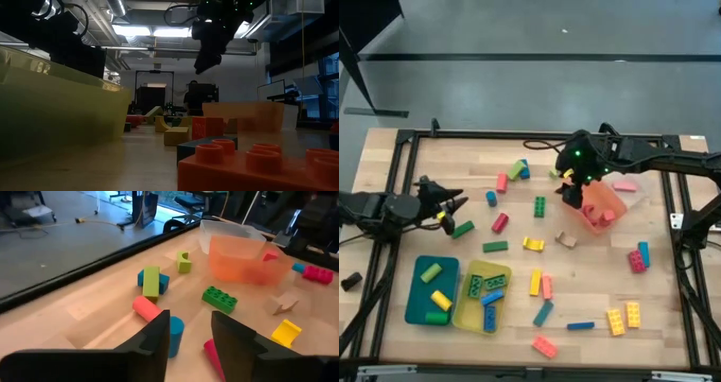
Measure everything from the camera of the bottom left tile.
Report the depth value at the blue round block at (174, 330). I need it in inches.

around 8.6 in

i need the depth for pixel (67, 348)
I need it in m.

around 0.247 m

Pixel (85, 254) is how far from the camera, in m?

around 2.024 m

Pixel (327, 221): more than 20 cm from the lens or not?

yes

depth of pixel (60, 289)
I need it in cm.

around 33.6 cm

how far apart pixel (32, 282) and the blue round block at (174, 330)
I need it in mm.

around 1843 mm

